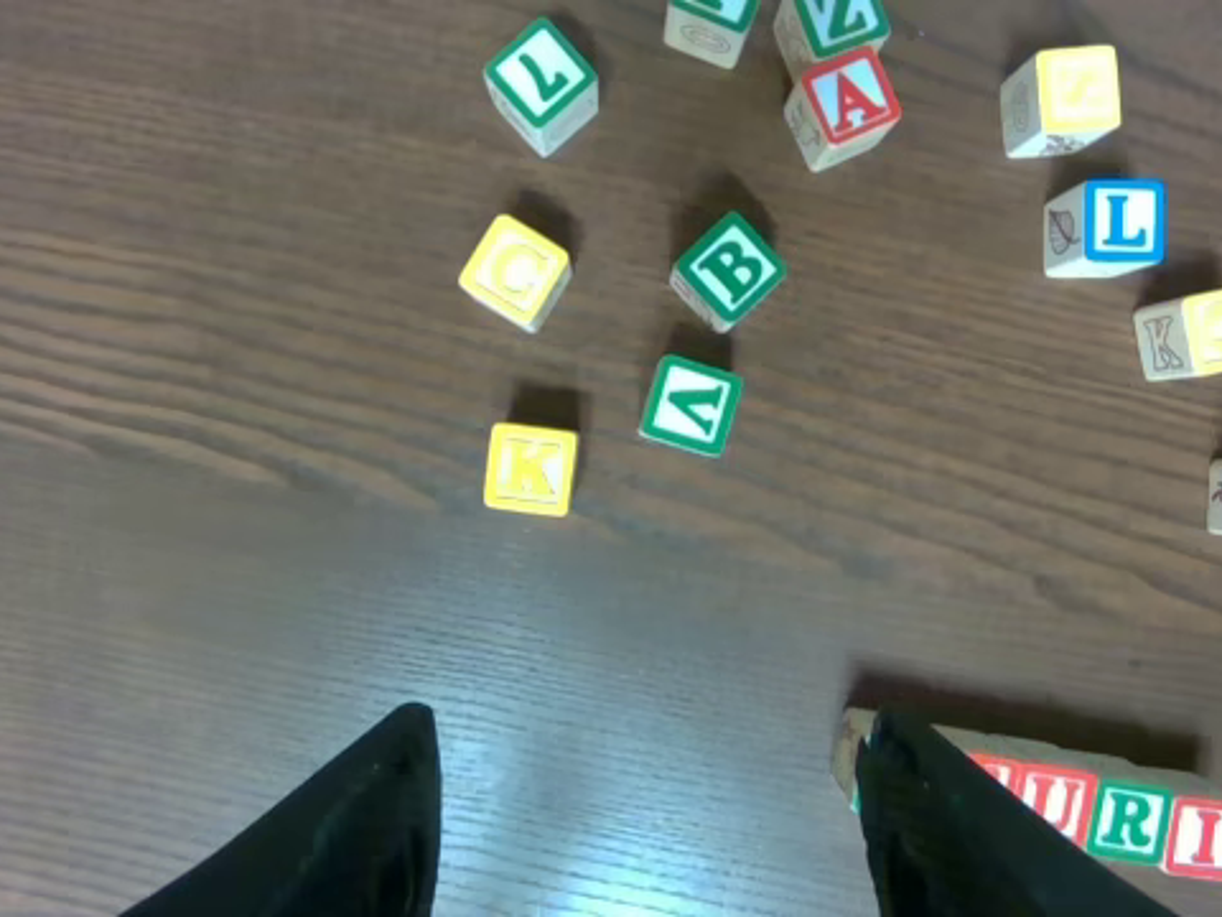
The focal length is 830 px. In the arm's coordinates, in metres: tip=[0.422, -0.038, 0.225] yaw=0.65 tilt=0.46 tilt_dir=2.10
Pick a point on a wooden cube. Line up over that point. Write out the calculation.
Wooden cube: at (1060, 90)
Going straight down, the gripper lands at: (606, 545)
Gap right in the picture ≈ 0.163 m
Gap up in the picture ≈ 0.170 m
Picture right, in the arm's axes = (cos(yaw), sin(yaw)) = (cos(0.65), sin(0.65)) = (0.796, 0.605)
Picture up, in the arm's axes = (-sin(yaw), cos(yaw)) = (-0.605, 0.796)
Move = gap right × picture right + gap up × picture up = 0.163 × (0.796, 0.605) + 0.170 × (-0.605, 0.796) = (0.027, 0.234) m
Target = tip + move = (0.422, -0.038) + (0.027, 0.234) = (0.449, 0.196) m
Length of the move = √(0.027² + 0.234²) = 0.236 m
Lined up to begin with (within 0.02 m)? 0.236 ≥ 0.02, so no
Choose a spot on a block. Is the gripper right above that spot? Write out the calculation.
Block: at (540, 75)
Going straight down, the gripper lands at: (606, 545)
Gap right in the picture ≈ -0.026 m
Gap up in the picture ≈ 0.169 m
Picture right, in the arm's axes = (cos(yaw), sin(yaw)) = (cos(0.65), sin(0.65)) = (0.796, 0.605)
Picture up, in the arm's axes = (-sin(yaw), cos(yaw)) = (-0.605, 0.796)
Move = gap right × picture right + gap up × picture up = -0.026 × (0.796, 0.605) + 0.169 × (-0.605, 0.796) = (-0.123, 0.119) m
Target = tip + move = (0.422, -0.038) + (-0.123, 0.119) = (0.299, 0.081) m
Length of the move = √((-0.123)² + 0.119²) = 0.171 m
Lined up (within 0.02 m)? 0.171 ≥ 0.02, so no
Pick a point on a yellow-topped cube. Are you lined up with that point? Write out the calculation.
Yellow-topped cube: at (518, 271)
Going straight down, the gripper lands at: (606, 545)
Gap right in the picture ≈ -0.032 m
Gap up in the picture ≈ 0.100 m
Picture right, in the arm's axes = (cos(yaw), sin(yaw)) = (cos(0.65), sin(0.65)) = (0.796, 0.605)
Picture up, in the arm's axes = (-sin(yaw), cos(yaw)) = (-0.605, 0.796)
Move = gap right × picture right + gap up × picture up = -0.032 × (0.796, 0.605) + 0.100 × (-0.605, 0.796) = (-0.086, 0.060) m
Target = tip + move = (0.422, -0.038) + (-0.086, 0.060) = (0.336, 0.022) m
Length of the move = √((-0.086)² + 0.060²) = 0.105 m
Lined up (within 0.02 m)? 0.105 ≥ 0.02, so no
